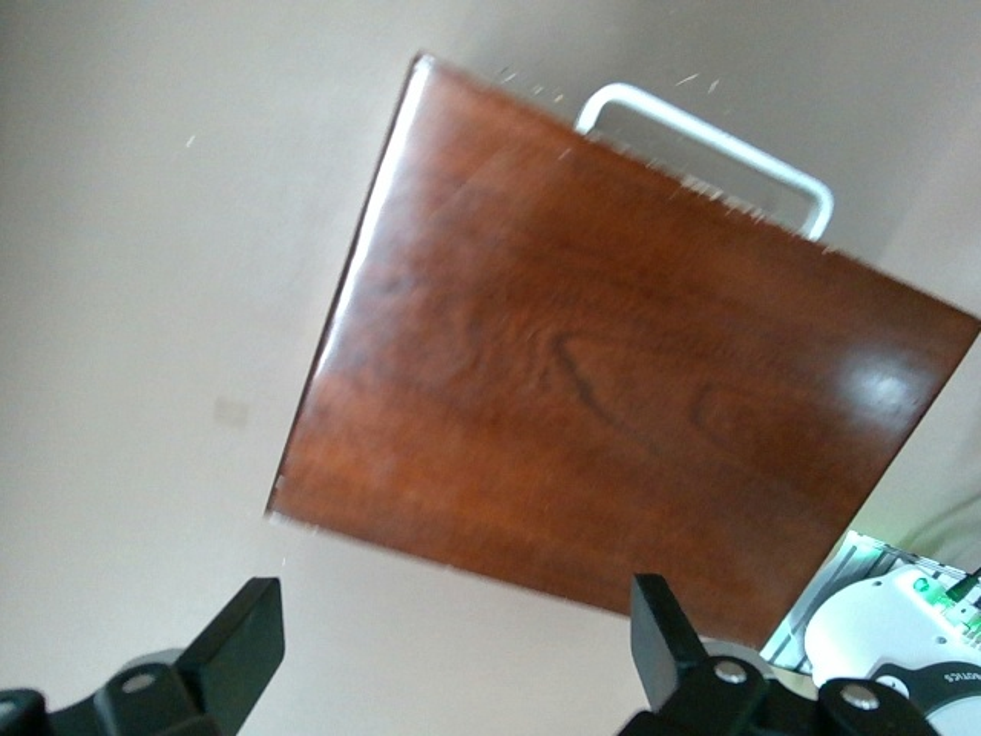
[request] Which gripper-frame move puts the fingers right at the handle seen at (618,92)?
A. right: 108 mm, up: 259 mm, forward: 331 mm B. right: 108 mm, down: 259 mm, forward: 331 mm C. left: 108 mm, down: 259 mm, forward: 331 mm D. left: 108 mm, up: 259 mm, forward: 331 mm
[reply] A.
